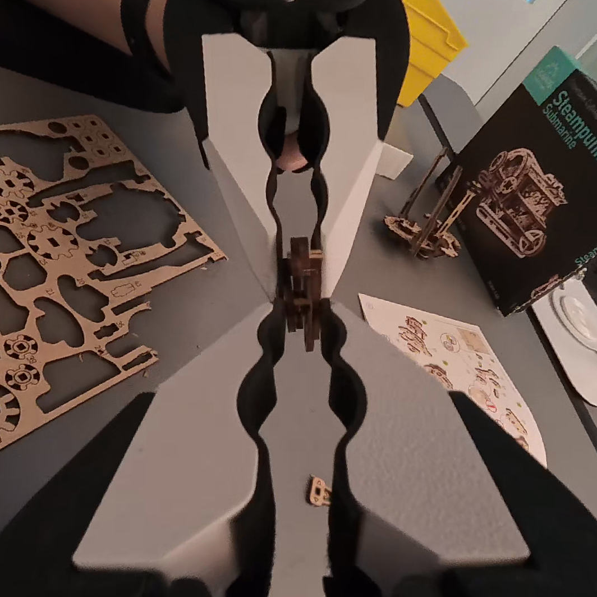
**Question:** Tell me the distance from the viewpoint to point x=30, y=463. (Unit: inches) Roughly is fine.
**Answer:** 7 in

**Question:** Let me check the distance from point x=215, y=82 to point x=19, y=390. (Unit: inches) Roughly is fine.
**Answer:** 6 in

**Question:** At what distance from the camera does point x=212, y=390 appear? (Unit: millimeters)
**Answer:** 94 mm

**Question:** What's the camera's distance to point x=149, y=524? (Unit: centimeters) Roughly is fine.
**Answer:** 7 cm

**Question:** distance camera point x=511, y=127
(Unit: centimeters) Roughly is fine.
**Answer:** 47 cm

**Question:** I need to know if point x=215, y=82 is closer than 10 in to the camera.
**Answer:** Yes

